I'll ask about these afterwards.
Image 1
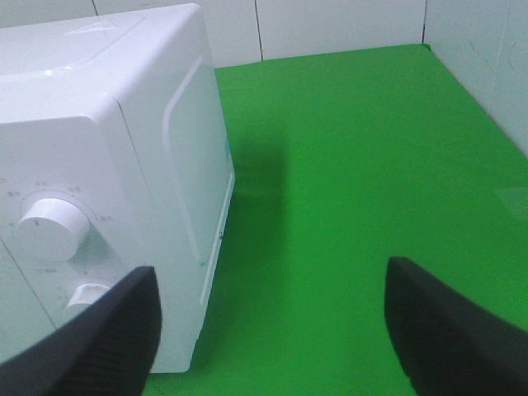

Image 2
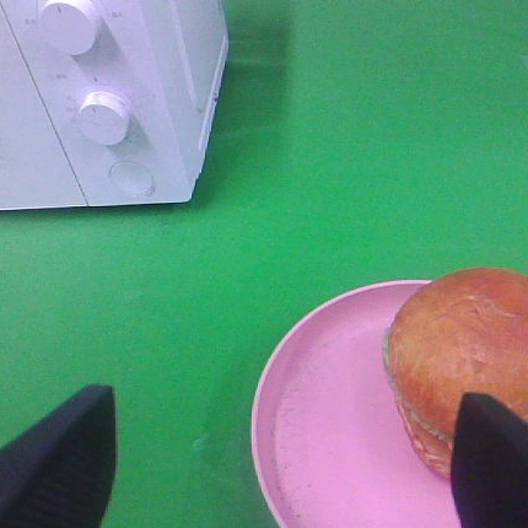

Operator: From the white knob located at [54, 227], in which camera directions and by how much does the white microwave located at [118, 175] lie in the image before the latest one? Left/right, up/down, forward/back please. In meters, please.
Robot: 0.037 m right, 0.030 m up, 0.001 m back
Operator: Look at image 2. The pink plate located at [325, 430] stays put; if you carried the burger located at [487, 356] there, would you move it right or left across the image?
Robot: left
